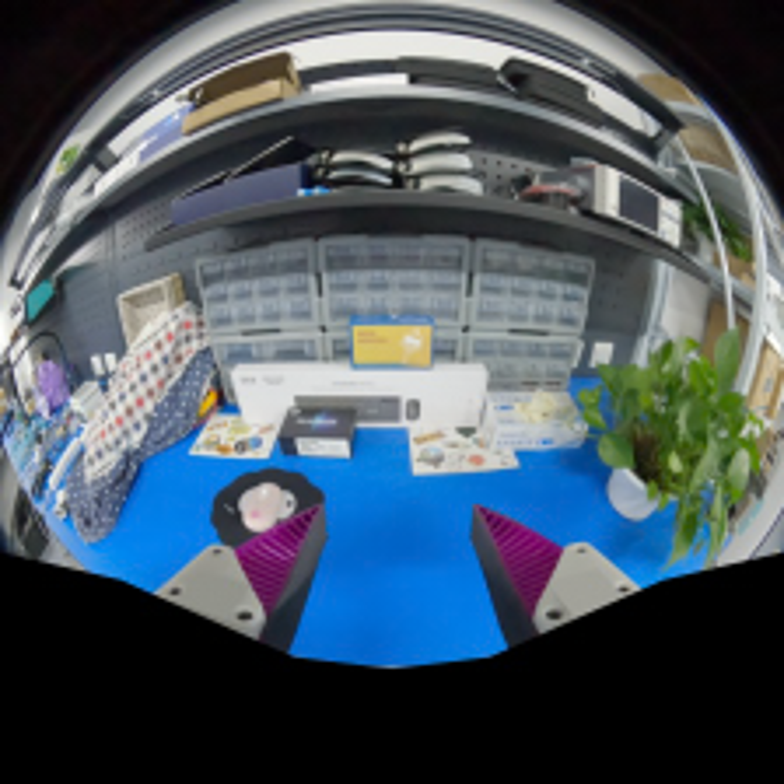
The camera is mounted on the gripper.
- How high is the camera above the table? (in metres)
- 0.421 m
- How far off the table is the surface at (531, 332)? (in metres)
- 0.200 m
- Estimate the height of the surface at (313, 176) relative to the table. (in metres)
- 0.515 m
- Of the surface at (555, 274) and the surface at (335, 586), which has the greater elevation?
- The surface at (555, 274)
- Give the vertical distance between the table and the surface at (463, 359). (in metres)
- 0.135 m
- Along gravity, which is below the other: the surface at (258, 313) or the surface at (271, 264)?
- The surface at (258, 313)
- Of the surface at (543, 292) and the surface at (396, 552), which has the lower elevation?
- The surface at (396, 552)
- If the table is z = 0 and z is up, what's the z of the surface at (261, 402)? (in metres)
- 0.064 m
